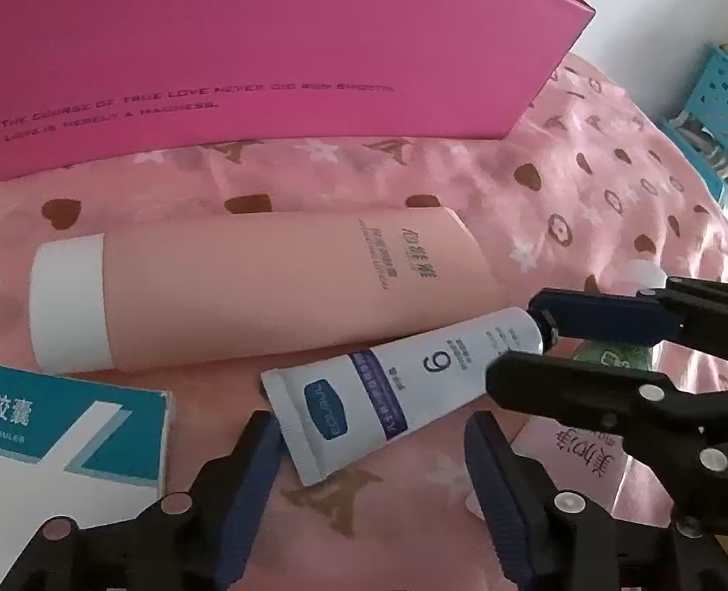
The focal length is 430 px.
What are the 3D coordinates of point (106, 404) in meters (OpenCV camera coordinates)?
(-0.068, 0.028, 0.095)

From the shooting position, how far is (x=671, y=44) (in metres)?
0.524

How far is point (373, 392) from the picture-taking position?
12.6 centimetres

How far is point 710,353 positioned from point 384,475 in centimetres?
13.0

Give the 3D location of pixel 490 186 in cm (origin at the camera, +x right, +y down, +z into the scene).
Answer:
(6.6, -5.8, 21.5)

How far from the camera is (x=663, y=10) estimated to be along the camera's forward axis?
45.5cm

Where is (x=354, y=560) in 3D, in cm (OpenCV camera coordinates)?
(-0.3, 7.6, 10.7)

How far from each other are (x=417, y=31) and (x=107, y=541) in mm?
202

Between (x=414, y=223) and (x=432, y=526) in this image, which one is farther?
(x=414, y=223)

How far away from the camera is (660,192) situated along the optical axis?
29.1cm

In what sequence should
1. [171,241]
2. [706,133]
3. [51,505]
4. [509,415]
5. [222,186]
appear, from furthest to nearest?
[706,133] → [222,186] → [509,415] → [171,241] → [51,505]

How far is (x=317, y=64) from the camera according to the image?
16.1 cm

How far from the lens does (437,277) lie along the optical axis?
152mm

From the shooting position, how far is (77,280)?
0.098m

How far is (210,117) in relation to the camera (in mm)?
167

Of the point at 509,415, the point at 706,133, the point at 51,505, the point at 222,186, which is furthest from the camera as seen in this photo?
the point at 706,133

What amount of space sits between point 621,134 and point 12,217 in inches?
17.62

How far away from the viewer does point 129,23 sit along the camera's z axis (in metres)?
0.111

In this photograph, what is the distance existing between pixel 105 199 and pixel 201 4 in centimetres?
8.5

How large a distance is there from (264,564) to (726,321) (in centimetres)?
17.4

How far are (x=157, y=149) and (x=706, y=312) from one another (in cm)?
23.5

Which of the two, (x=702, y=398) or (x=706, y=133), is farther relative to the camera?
(x=706, y=133)

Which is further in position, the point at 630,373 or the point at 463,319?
the point at 463,319
